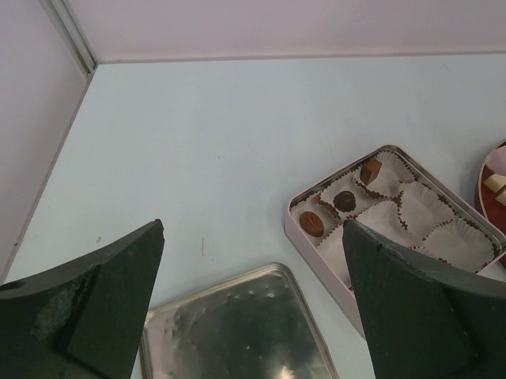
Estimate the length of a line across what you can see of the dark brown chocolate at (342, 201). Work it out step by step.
Real size ≈ 2.8 cm
Opposite edges: (334, 204), (355, 199)
Size in pixels = √((355 - 334)² + (204 - 199)²) = 22 px
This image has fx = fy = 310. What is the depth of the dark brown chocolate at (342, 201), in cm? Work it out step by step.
Depth = focal length · real size / size in pixels = 310 · 2.8 / 22 = 39.5 cm
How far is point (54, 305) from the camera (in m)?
0.070
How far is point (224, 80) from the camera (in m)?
0.565
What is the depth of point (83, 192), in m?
0.440
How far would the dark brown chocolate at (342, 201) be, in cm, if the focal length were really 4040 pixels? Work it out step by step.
Depth = focal length · real size / size in pixels = 4040 · 2.8 / 22 = 514.2 cm
